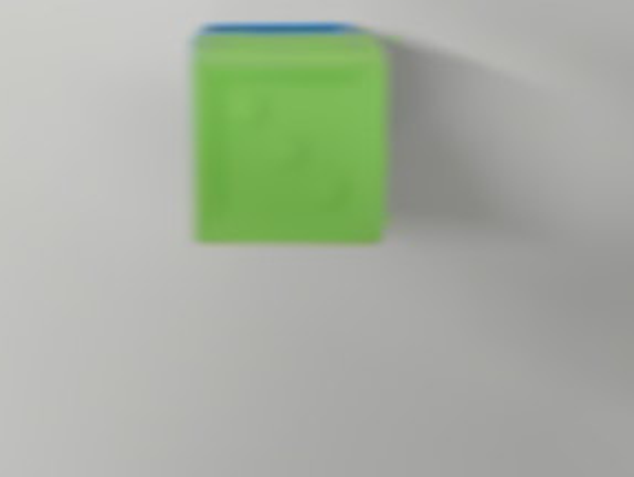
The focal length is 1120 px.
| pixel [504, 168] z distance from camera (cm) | 41.4 |
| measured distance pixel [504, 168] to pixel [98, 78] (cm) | 15.2 |
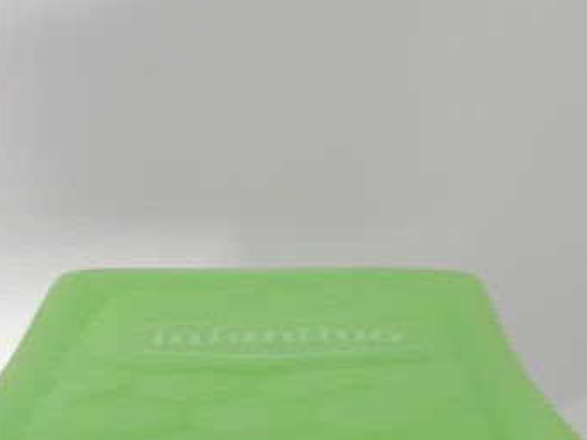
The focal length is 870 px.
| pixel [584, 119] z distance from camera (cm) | 13.9 |
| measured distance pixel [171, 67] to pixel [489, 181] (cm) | 5.4 |
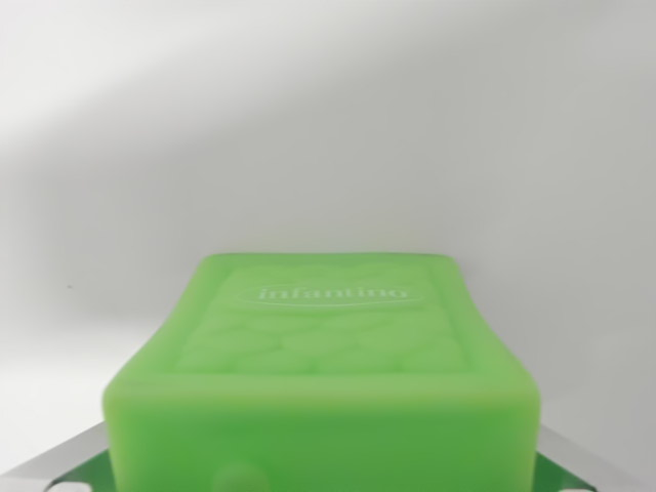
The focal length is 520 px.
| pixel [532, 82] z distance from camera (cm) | 10.0 |
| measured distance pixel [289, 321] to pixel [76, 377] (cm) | 7.0 |
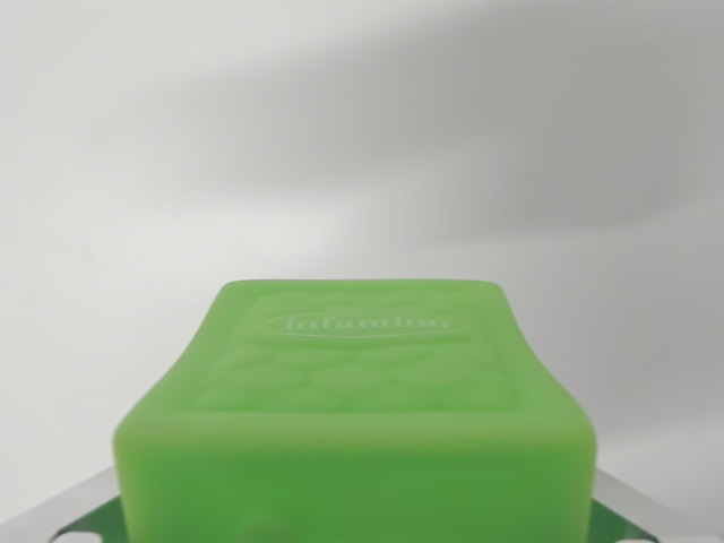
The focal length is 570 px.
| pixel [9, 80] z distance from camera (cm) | 22.1 |
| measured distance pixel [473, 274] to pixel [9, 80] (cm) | 19.7 |
